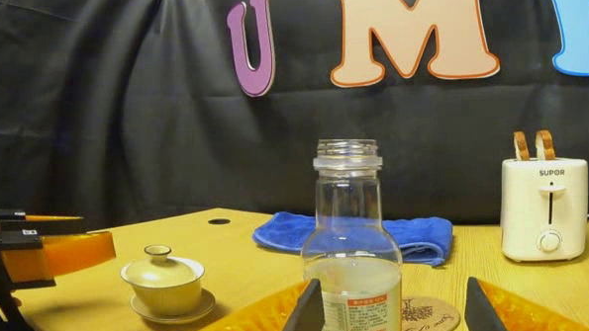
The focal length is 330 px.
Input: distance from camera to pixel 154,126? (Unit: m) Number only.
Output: 1.098
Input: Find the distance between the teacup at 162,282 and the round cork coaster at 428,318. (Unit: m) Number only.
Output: 0.252
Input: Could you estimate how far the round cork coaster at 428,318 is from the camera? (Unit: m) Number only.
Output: 0.249
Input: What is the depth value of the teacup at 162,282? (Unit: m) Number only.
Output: 0.265
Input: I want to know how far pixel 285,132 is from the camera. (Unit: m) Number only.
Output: 0.790
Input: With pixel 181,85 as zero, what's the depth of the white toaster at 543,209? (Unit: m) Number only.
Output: -0.711
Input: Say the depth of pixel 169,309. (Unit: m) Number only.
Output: 0.258
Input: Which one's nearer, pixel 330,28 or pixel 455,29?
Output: pixel 455,29
